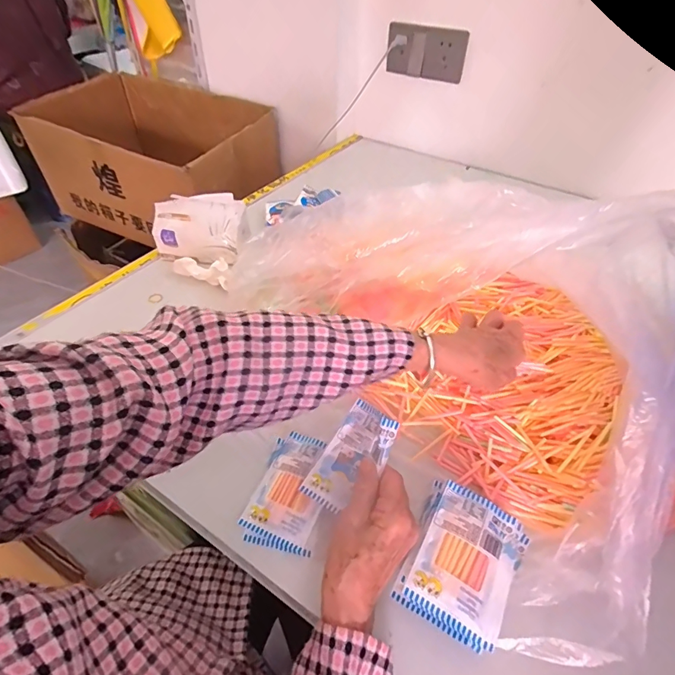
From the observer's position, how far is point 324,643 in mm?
296

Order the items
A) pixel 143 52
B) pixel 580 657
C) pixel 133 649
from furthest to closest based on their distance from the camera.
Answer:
pixel 143 52 → pixel 580 657 → pixel 133 649

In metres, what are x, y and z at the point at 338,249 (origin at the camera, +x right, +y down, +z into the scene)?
(0.001, -0.101, 0.481)

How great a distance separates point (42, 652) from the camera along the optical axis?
184mm

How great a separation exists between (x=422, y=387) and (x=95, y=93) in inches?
43.34

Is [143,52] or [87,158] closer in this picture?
[87,158]

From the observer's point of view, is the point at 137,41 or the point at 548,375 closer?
the point at 548,375

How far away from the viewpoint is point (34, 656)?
180mm

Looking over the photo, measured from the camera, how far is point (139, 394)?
0.786ft

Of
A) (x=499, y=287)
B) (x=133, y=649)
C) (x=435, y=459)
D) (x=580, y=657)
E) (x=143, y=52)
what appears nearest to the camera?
(x=133, y=649)

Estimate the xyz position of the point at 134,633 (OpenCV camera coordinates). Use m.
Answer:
(-0.131, 0.190, 0.269)

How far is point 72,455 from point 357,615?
8.77 inches

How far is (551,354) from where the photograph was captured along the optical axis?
19.49 inches

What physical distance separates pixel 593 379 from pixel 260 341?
36.3 centimetres

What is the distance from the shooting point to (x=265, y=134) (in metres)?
0.987

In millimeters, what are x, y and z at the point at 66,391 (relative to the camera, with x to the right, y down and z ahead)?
(-142, 28, 220)

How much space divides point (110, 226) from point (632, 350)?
3.703ft

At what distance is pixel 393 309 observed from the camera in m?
0.535

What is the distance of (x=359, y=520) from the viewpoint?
336 millimetres

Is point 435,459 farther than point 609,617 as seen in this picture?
Yes

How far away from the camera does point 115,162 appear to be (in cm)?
89.1

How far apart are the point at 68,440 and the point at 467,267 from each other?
37.8cm

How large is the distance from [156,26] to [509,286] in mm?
1129
